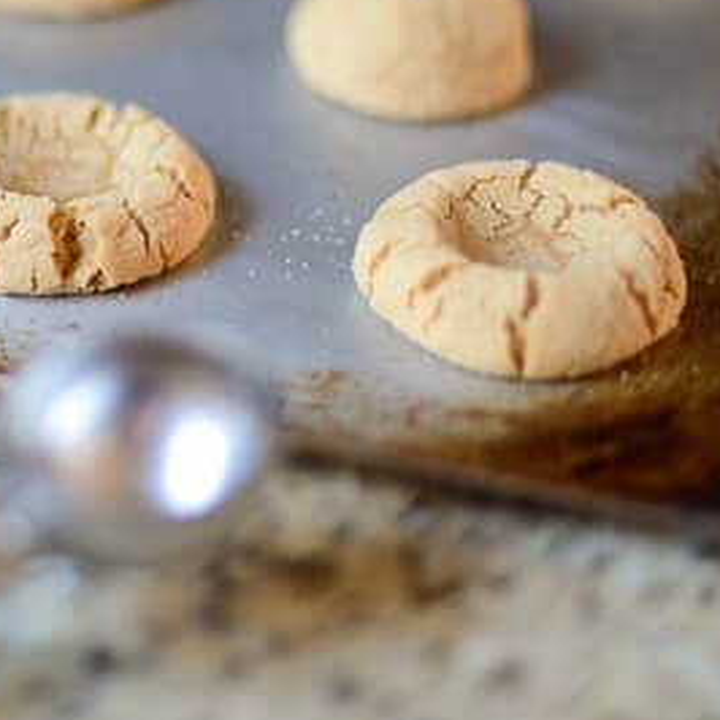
The width across the spoon bowl at pixel (133, 445) works out to 1.2 inches.
Of the two, the cookie dough ball at pixel (521, 269) and the spoon bowl at pixel (133, 445), the farther is the cookie dough ball.
The length of the cookie dough ball at pixel (521, 269) is about 1.8 inches.
The round dough ball at pixel (47, 196) sits 12.7 inches from the camera.
